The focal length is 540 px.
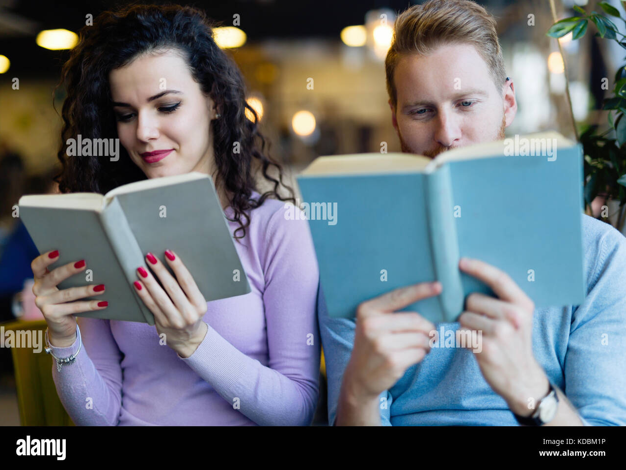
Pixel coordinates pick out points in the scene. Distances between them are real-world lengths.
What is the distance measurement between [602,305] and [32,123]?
5.44m

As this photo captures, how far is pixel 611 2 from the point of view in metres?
1.75

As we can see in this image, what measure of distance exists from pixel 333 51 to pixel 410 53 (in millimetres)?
4697

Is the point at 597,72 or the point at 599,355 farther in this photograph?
the point at 597,72

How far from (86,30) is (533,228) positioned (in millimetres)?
1182

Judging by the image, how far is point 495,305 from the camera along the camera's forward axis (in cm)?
74

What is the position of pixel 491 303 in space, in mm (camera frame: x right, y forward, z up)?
(244, 745, -93)

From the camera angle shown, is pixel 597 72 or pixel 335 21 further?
pixel 335 21

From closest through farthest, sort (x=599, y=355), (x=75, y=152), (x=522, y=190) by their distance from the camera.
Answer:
(x=522, y=190) < (x=599, y=355) < (x=75, y=152)

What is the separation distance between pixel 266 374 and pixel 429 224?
21.8 inches

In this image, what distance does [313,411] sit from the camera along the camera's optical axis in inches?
46.4

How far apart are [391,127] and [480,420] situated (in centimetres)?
503

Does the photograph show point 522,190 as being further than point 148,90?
No

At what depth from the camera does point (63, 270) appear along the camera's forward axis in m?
0.98

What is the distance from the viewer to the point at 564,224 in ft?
2.45

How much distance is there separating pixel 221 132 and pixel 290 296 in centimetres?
46

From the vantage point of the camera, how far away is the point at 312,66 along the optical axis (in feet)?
18.3

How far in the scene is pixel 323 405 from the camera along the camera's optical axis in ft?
5.00

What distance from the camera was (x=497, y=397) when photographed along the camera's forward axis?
1.01 meters

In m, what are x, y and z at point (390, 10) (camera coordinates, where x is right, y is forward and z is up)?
(0.60, 4.24, 1.75)

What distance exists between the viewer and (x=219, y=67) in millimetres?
1322

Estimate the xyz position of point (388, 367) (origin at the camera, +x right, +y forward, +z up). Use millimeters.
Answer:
(107, 776, -189)

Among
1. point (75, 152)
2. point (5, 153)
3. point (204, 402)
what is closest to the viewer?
point (204, 402)
